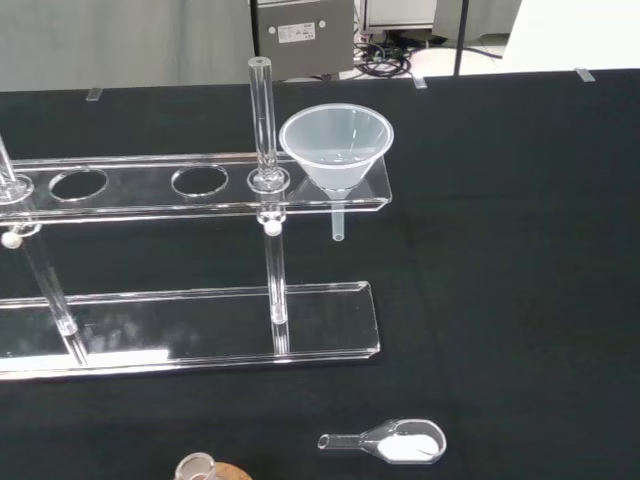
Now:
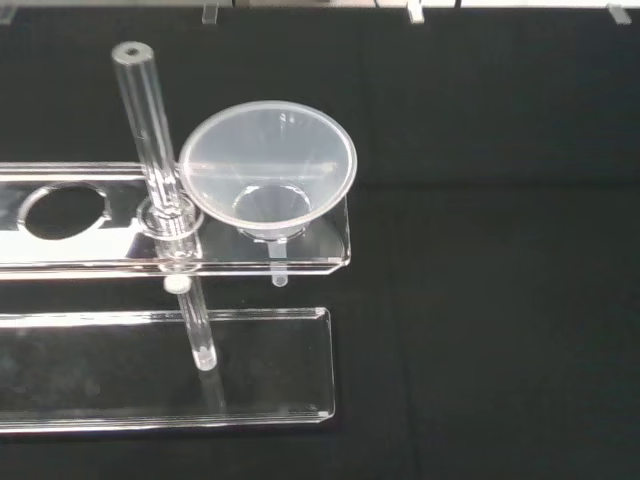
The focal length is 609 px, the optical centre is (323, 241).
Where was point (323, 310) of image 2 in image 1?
[365, 283]
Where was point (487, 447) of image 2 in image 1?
[499, 369]
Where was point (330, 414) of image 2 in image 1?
[376, 349]
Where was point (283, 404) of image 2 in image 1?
[340, 345]
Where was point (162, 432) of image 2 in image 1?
[249, 367]
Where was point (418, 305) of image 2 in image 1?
[438, 279]
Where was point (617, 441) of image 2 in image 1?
[601, 363]
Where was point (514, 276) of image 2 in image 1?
[513, 257]
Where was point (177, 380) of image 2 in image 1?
[257, 333]
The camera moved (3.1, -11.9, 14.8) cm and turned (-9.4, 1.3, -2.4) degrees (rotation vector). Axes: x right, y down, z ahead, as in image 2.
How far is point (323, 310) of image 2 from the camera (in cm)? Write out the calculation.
Match in image 1: (365, 283)
Lens distortion: small
With the camera's turn undone = (365, 283) rotated by (9.4, -1.3, 2.4) degrees = (351, 184)
Shift in y = 184 - 310 = -126 px
Pixels from centre = 184 - 241 = -57 px
Depth = (focal length · move down - pixels from centre · move ahead) / shift = (609 · (-11.9) - (-57) · 14.8) / (-126) = (-7247.1 - (-843.6)) / (-126) = -6403.5 / (-126) = 50.8 cm
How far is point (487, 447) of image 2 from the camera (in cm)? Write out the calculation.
Match in image 1: (499, 369)
Lens distortion: small
With the camera's turn undone = (499, 369) rotated by (9.4, -1.3, 2.4) degrees = (477, 274)
Shift in y = 274 - 447 = -173 px
Pixels from centre = 274 - 241 = 33 px
Depth = (focal length · move down - pixels from centre · move ahead) / shift = (609 · (-11.9) - 33 · 14.8) / (-173) = (-7247.1 - 488.4) / (-173) = -7735.5 / (-173) = 44.7 cm
